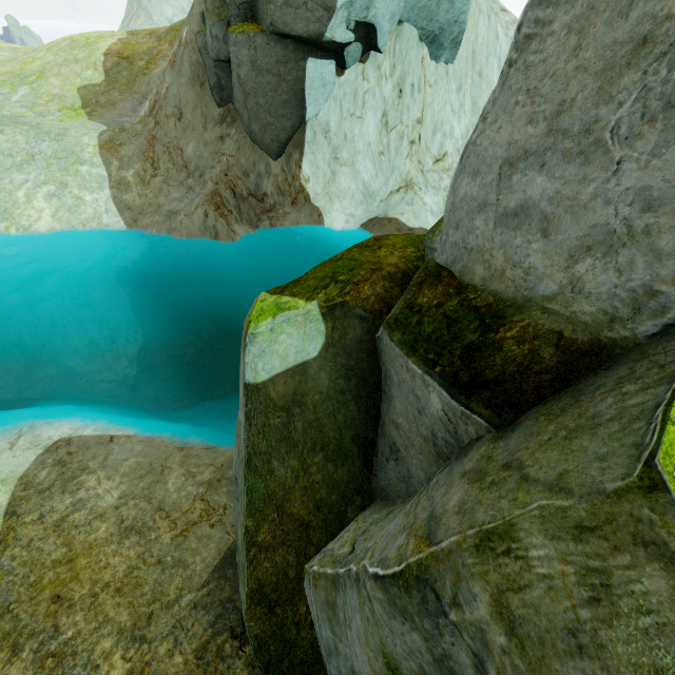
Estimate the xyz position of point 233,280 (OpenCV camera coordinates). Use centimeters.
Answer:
(-565, -312, 1834)

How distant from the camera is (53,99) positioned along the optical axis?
74.0ft

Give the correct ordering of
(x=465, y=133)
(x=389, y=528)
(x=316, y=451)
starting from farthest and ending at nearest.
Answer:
(x=465, y=133)
(x=316, y=451)
(x=389, y=528)

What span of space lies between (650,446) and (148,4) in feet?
238

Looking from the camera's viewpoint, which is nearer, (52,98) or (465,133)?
(465,133)

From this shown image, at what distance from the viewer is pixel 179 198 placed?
18.1 m

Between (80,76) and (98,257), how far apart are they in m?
16.1

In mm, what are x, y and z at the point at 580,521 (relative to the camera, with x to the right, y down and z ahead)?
(1190, 901, 1652)

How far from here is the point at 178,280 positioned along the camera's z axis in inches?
720

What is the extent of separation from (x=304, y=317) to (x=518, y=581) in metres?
4.07

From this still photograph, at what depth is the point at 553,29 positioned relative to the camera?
3.09 meters

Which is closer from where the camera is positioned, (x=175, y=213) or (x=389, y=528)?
(x=389, y=528)

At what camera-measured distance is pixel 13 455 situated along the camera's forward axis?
28.0 feet

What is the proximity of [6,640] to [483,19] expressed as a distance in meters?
29.4

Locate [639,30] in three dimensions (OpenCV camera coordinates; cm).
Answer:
(222, -225, 247)

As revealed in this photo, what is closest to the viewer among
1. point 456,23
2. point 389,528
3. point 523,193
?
point 389,528

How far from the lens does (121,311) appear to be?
17516 millimetres

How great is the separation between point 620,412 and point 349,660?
3.32 meters

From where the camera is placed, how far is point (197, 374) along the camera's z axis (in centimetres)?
1802

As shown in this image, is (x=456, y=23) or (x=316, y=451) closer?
(x=316, y=451)

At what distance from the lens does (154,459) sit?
8602mm

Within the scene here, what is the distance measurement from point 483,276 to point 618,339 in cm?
171

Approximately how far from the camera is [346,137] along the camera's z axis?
1878 centimetres
